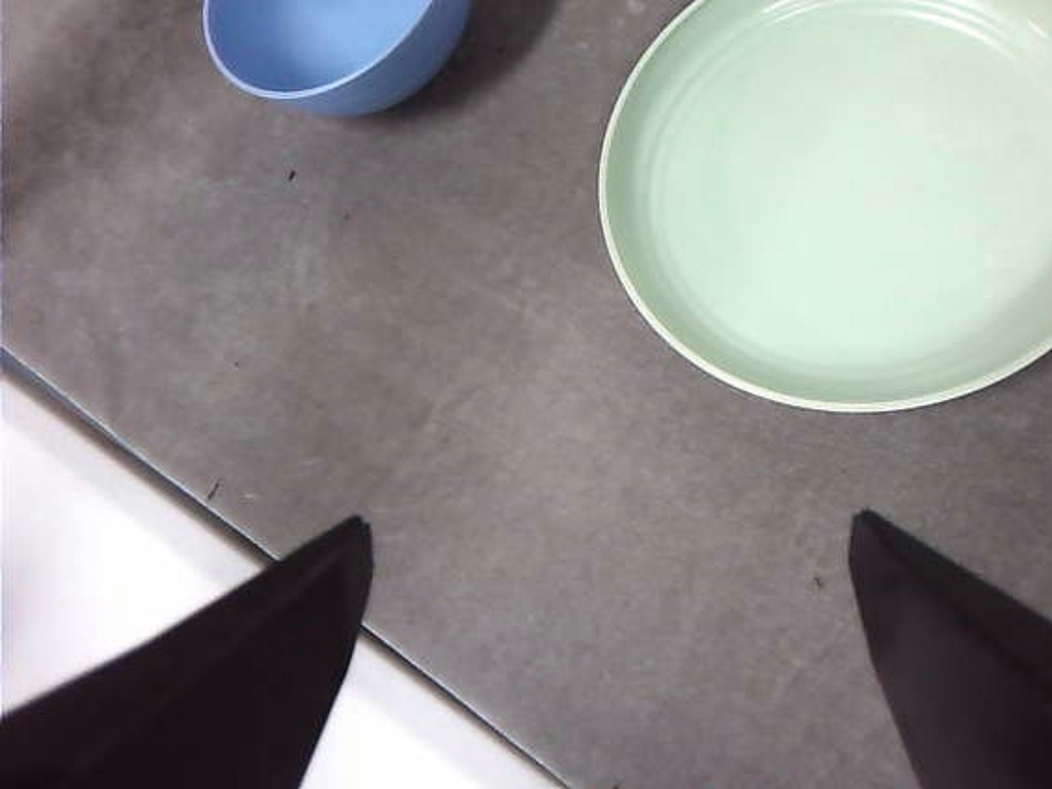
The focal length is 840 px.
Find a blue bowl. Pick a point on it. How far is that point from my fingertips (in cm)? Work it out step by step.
Where the fingertips would meet: pixel (617, 541), depth ≈ 12.3 cm
Blue bowl: pixel (332, 25), depth ≈ 43.2 cm
Ahead = object depth - fingertip depth = 43.2 - 12.3 = 30.9 cm
Right of the fingertips ≈ -14.3 cm
Down from the fingertips ≈ -19.1 cm
Straight-line distance = sqrt(ahead^2 + right^2 + down^2) = sqrt(30.9^2 + (-14.3)^2 + (-19.1)^2) = 39.0 cm
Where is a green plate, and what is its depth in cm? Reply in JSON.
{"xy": [876, 164], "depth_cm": 34.3}
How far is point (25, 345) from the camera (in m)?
0.435
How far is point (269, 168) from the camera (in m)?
0.427
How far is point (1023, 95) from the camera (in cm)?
33.5
